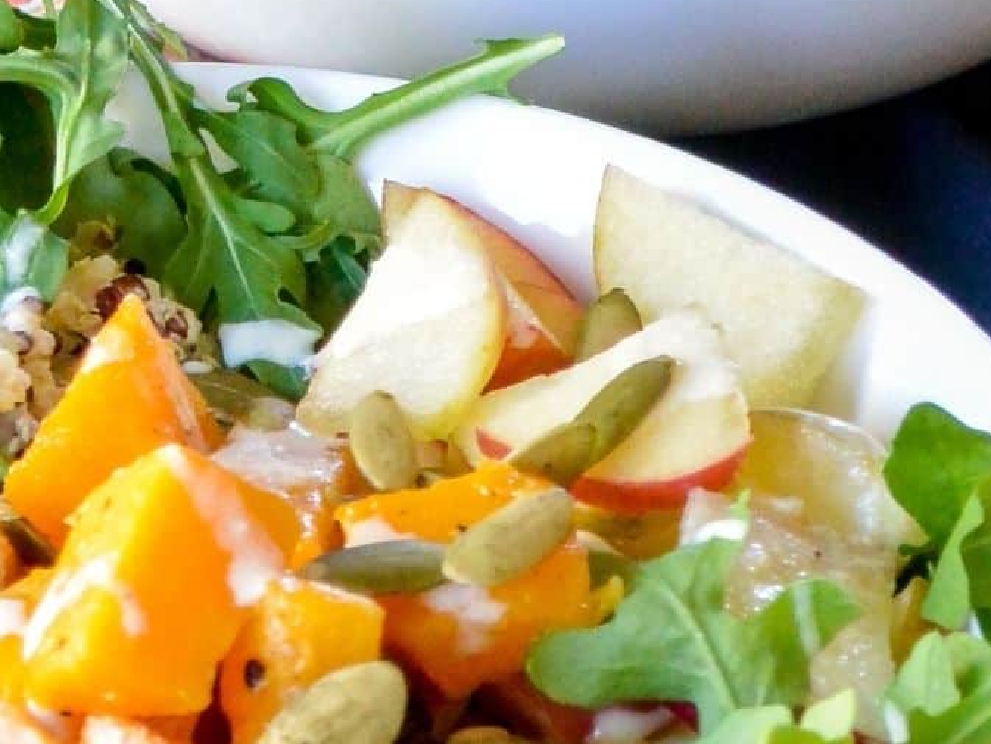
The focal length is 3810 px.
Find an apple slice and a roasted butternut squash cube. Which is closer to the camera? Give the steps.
Apple slice: at (725, 285), depth ≈ 38.2 cm
Roasted butternut squash cube: at (152, 588), depth ≈ 32.5 cm
Compare the depths: 32.5 < 38.2
Closer to the camera: roasted butternut squash cube
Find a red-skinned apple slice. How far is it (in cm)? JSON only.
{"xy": [667, 430], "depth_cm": 36.1}
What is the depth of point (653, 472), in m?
0.359
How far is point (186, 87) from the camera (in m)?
0.405
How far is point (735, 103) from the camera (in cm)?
44.6
